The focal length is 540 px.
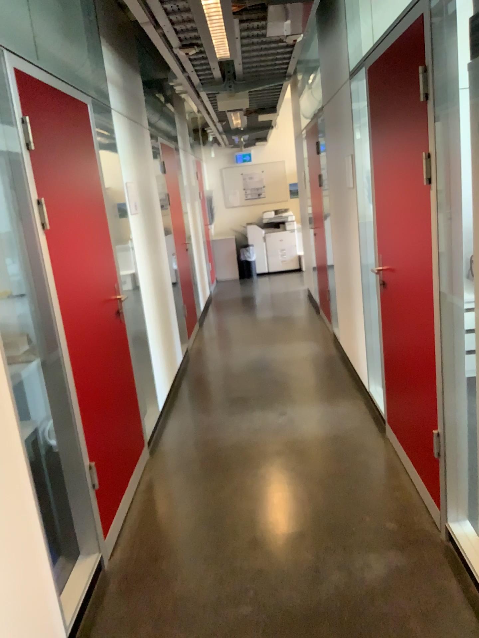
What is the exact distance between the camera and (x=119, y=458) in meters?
2.87

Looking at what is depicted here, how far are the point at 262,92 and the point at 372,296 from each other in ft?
6.41

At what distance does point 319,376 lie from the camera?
4430 millimetres

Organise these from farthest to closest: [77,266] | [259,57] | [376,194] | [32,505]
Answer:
1. [259,57]
2. [376,194]
3. [77,266]
4. [32,505]

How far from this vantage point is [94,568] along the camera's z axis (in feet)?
7.68

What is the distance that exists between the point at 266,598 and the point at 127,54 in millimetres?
3634

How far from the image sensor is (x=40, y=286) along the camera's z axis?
210 cm

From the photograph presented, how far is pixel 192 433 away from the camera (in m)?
3.64

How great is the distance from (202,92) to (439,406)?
9.03 ft

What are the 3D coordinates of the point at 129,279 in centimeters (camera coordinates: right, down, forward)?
(-74, -22, 363)

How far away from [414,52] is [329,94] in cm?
210

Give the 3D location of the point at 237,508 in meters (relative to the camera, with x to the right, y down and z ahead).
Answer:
(-0.01, 1.00, 2.72)

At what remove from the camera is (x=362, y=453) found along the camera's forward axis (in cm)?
310

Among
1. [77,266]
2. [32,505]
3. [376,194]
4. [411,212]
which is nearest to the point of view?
[32,505]

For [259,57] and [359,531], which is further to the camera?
[259,57]

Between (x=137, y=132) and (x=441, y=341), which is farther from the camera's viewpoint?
(x=137, y=132)

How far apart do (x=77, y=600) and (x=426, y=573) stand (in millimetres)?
1383

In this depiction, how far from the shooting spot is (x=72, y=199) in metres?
2.50

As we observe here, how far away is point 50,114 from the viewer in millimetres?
2270

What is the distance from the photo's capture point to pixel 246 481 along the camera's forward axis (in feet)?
9.73

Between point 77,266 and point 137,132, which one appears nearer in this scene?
point 77,266

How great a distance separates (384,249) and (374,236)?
0.64 feet

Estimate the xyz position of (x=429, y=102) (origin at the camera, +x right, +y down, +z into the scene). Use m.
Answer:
(0.70, -0.77, 1.96)
